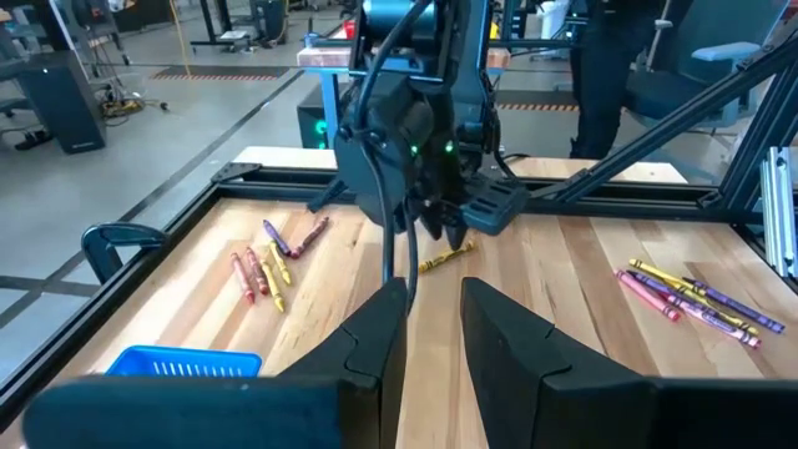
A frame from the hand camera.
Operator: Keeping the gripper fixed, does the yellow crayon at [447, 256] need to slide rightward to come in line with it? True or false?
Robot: False.
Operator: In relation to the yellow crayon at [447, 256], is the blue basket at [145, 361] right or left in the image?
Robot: Left.
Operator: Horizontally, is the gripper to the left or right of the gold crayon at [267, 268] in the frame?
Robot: Right.
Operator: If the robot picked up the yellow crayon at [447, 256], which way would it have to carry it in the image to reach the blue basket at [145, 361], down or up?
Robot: Down.
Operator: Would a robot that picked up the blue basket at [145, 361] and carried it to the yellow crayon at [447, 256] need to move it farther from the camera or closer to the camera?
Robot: Farther.
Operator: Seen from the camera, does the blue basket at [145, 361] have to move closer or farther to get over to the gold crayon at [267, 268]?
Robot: Farther.
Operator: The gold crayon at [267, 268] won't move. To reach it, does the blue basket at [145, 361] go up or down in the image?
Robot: Up.
